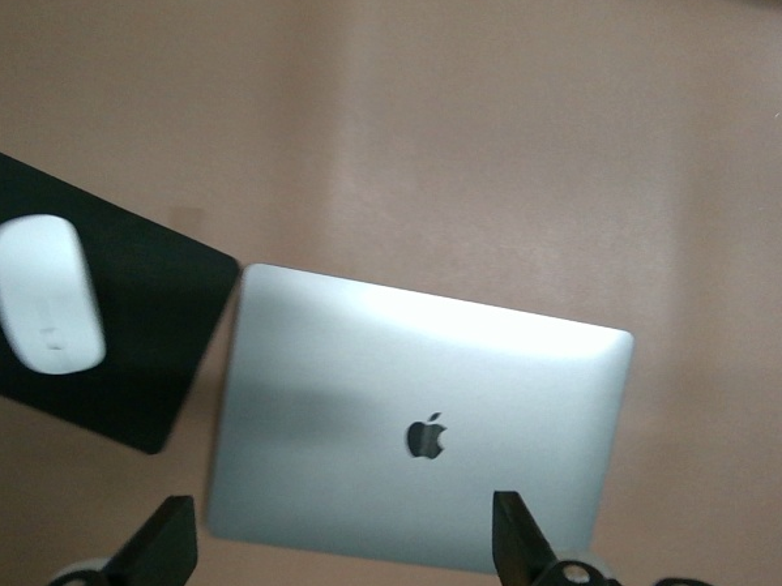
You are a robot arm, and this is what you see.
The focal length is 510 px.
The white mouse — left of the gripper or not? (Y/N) Y
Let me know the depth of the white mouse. 344 mm
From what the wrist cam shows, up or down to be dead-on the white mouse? up
